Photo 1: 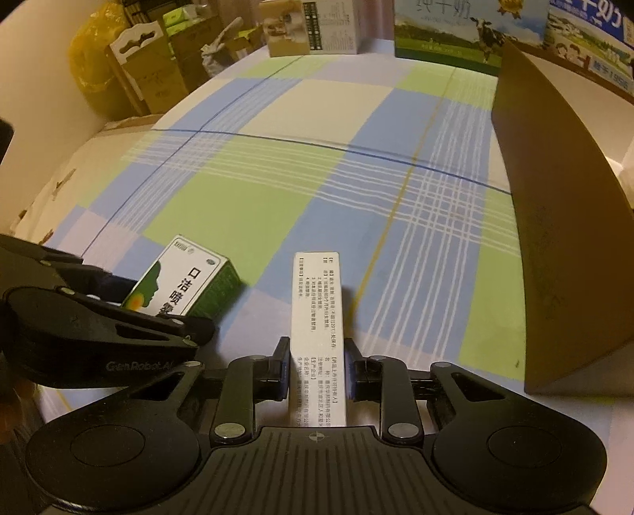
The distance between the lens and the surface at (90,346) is 7 cm.
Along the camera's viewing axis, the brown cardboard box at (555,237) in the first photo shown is 14 cm out.
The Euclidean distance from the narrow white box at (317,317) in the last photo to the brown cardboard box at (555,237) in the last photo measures 15 cm.
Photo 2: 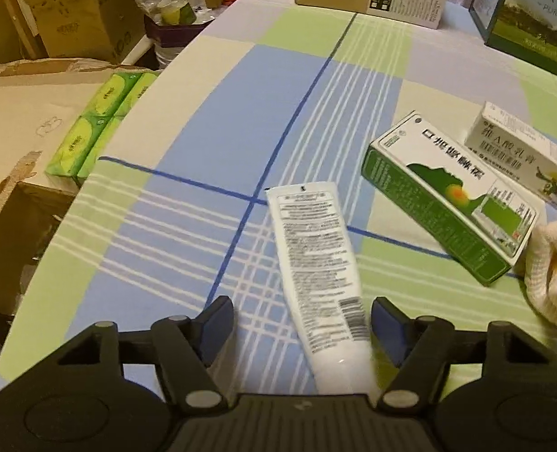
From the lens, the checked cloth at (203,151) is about 23 cm away.
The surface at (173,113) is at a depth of 25 cm.
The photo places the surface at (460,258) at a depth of 19 cm.
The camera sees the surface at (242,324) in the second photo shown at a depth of 17 cm.
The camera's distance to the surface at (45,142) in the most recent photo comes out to 62 cm.
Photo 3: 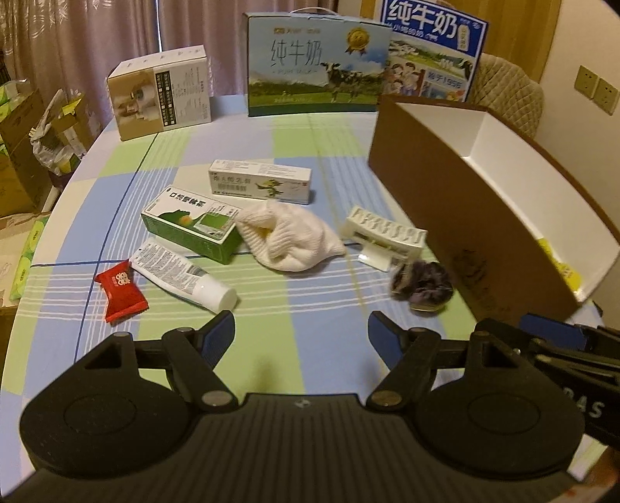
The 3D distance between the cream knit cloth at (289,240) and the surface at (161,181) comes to 23 cm.
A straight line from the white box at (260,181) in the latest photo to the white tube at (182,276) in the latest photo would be 15 cm long.
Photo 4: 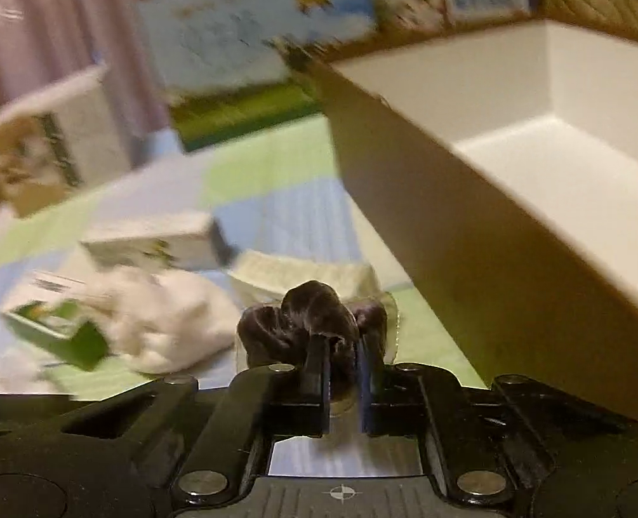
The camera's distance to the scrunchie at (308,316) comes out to 14 cm.
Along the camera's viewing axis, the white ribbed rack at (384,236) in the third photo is 28 cm out.
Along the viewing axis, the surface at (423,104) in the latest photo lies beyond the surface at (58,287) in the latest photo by 7 cm.
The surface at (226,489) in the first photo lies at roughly 4 cm from the camera.
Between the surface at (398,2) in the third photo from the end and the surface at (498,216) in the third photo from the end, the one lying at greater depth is the surface at (398,2) in the third photo from the end.
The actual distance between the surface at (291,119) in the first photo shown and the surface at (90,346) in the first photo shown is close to 34 cm.
